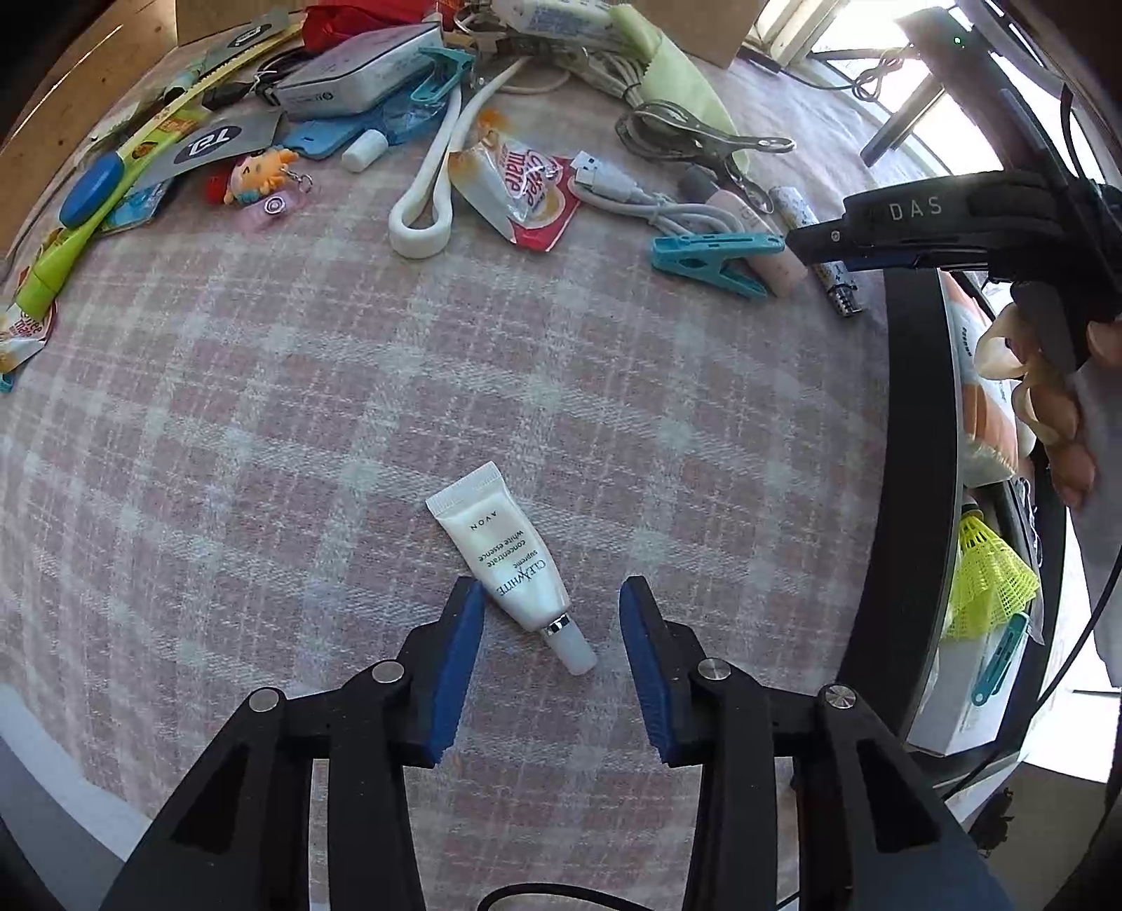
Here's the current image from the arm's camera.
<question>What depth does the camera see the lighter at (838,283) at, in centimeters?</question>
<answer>approx. 16.7 cm</answer>
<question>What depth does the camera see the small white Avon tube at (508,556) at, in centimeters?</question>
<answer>approx. 12.2 cm</answer>
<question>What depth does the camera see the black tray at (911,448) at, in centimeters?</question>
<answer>approx. 15.3 cm</answer>
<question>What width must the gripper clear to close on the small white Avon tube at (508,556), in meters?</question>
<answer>approx. 0.022 m</answer>
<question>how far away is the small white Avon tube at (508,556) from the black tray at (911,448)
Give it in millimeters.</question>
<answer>approx. 190 mm</answer>
